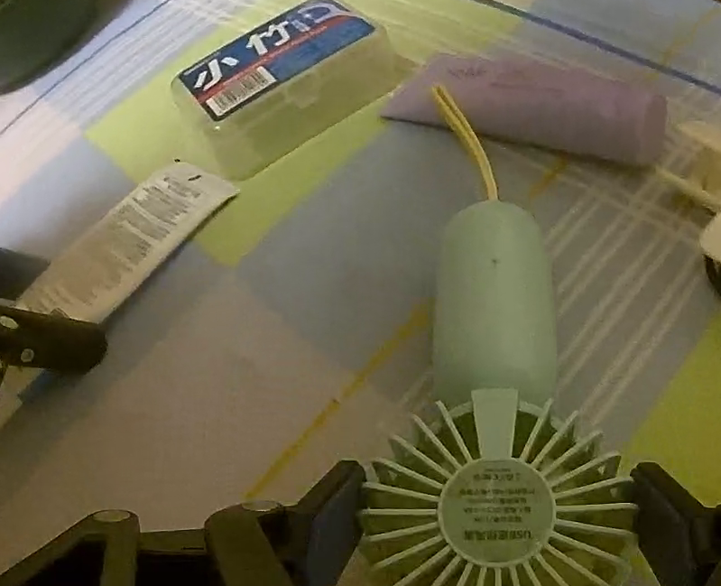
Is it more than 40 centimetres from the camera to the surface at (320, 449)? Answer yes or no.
No.
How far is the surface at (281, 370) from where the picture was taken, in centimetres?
The depth is 21.7 centimetres.
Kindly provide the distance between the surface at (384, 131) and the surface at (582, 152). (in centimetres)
Straight line: 8.0 centimetres.
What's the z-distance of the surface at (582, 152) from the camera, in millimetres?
Close to 230 millimetres.
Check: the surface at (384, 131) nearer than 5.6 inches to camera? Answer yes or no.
No.
